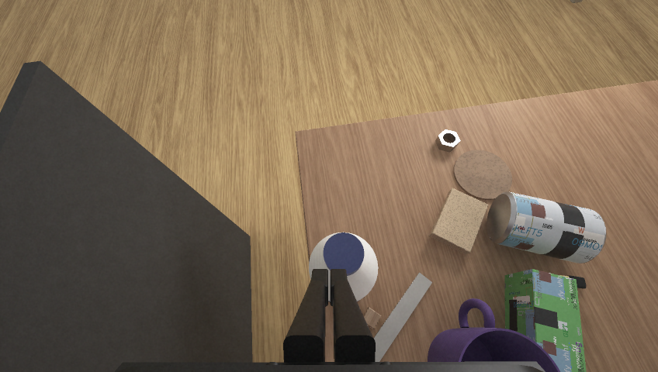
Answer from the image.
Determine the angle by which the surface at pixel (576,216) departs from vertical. 78 deg
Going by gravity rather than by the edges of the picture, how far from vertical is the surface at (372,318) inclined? 90 deg
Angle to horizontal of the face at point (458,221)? 0 deg
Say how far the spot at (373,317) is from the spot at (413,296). 6.5 cm
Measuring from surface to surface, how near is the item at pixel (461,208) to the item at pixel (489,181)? 1.3 cm
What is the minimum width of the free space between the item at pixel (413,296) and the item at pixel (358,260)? 4.2 cm
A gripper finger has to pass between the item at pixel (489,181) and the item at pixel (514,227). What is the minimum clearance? 1.7 cm
